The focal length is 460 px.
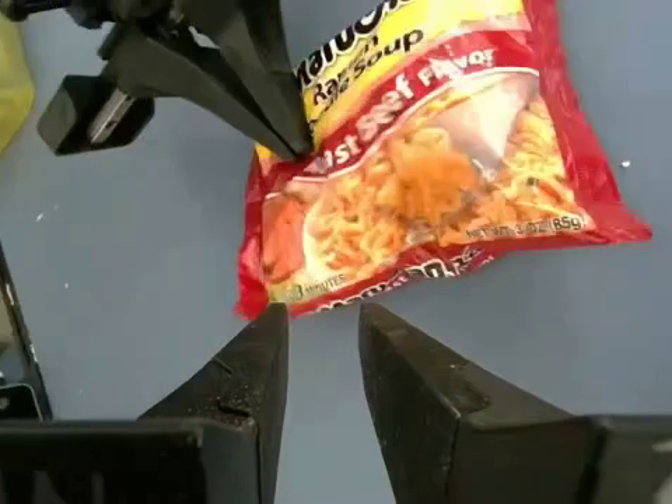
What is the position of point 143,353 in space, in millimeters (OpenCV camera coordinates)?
(-120, 63, 273)

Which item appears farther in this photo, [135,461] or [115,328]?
[115,328]

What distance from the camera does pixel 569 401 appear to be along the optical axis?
0.160m

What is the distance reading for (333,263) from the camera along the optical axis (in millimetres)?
170

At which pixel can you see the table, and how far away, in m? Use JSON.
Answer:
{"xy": [321, 343], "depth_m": 0.211}

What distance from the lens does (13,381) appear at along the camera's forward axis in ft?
1.058

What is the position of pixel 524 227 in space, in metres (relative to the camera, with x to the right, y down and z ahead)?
(0.056, -0.007, 0.142)

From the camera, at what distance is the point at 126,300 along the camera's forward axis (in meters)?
0.285

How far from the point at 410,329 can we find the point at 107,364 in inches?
10.48

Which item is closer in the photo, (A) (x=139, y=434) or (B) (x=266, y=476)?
(A) (x=139, y=434)

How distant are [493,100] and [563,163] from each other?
0.028 meters

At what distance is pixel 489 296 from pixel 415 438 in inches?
4.45

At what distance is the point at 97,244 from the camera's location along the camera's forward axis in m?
0.305

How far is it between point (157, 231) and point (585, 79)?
0.233 metres

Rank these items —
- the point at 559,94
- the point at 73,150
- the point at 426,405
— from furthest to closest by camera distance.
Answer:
the point at 73,150 > the point at 559,94 > the point at 426,405

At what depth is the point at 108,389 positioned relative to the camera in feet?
0.941

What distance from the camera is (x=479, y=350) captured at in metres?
0.177

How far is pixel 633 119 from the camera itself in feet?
0.531
